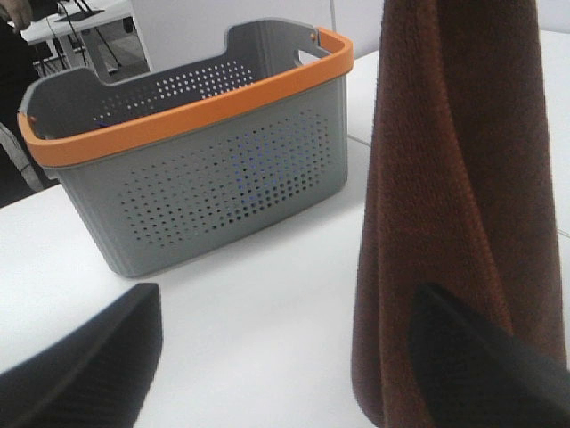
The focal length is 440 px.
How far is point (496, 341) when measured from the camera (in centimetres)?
8.8

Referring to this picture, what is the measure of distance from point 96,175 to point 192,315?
0.132m

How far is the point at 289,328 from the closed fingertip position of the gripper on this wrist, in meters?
0.221

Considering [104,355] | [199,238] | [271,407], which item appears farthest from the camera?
[199,238]

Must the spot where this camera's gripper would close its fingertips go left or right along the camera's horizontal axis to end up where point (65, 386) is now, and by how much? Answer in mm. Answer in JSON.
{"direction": "left", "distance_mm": 35}

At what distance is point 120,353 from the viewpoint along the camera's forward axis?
0.092m

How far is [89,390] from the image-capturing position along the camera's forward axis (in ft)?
0.258

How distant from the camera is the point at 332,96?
0.389 m

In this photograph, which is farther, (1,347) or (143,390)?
(1,347)

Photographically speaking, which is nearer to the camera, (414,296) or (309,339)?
(414,296)

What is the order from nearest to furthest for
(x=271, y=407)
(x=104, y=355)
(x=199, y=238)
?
(x=104, y=355) → (x=271, y=407) → (x=199, y=238)

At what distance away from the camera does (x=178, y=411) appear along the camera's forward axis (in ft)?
1.011

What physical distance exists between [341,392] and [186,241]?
0.624 feet

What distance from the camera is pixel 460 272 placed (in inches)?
4.43

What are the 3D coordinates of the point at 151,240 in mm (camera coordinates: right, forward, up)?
(-117, 391, -36)

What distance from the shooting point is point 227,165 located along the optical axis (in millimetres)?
384

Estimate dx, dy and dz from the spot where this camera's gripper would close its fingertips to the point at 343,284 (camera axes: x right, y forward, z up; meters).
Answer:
(0.045, 0.228, -0.036)

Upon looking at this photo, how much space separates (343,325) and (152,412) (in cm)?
14.6

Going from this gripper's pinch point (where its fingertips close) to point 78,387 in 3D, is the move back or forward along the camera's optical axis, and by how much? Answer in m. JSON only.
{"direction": "back", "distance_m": 0.046}

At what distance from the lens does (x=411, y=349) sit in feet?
0.392

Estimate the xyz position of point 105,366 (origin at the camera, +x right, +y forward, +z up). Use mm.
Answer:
(-34, 86, -32)

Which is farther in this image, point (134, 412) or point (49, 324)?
point (49, 324)

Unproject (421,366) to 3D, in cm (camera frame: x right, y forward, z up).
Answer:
(3.4, 11.2, -4.2)

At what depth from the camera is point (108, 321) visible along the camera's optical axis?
94 millimetres

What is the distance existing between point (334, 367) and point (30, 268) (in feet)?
1.038

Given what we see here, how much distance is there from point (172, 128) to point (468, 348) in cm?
29.7

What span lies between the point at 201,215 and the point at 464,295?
0.310 m
